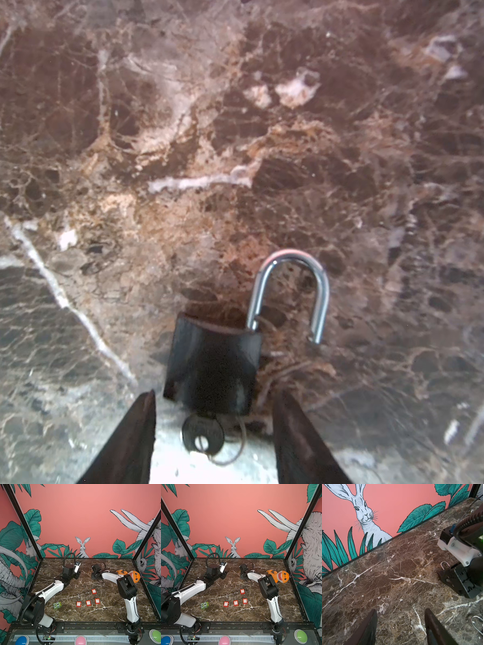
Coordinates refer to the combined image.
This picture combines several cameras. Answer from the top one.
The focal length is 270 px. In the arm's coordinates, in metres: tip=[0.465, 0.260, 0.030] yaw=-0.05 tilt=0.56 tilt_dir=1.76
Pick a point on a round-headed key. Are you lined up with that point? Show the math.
Round-headed key: at (202, 433)
Where the gripper would land: (209, 403)
Offset right in the image ≈ -0.004 m
Offset up in the image ≈ -0.014 m
Image right, in the arm's axes = (cos(yaw), sin(yaw)) = (cos(-0.05), sin(-0.05)) = (0.999, -0.050)
Image up, in the arm's axes = (-sin(yaw), cos(yaw)) = (0.050, 0.999)
Move = offset right × image right + offset up × image up = -0.004 × (0.999, -0.050) + (-0.014) × (0.050, 0.999) = (-0.005, -0.014) m
New position = tip + move = (0.465, 0.260) + (-0.005, -0.014) = (0.460, 0.246) m
Distance to move = √((-0.005)² + (-0.014)²) = 0.015 m
Lined up (within 0.02 m)? 0.015 < 0.02, so yes
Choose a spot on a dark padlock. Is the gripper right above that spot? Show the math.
Dark padlock: at (212, 364)
Where the gripper would land: (209, 403)
Offset right in the image ≈ 0.000 m
Offset up in the image ≈ 0.012 m
Image right, in the arm's axes = (cos(yaw), sin(yaw)) = (cos(-0.05), sin(-0.05)) = (0.999, -0.050)
Image up, in the arm's axes = (-sin(yaw), cos(yaw)) = (0.050, 0.999)
Move = offset right × image right + offset up × image up = 0.000 × (0.999, -0.050) + 0.012 × (0.050, 0.999) = (0.001, 0.012) m
New position = tip + move = (0.465, 0.260) + (0.001, 0.012) = (0.466, 0.272) m
Distance to move = √(0.001² + 0.012²) = 0.012 m
Lined up (within 0.02 m)? 0.012 < 0.02, so yes
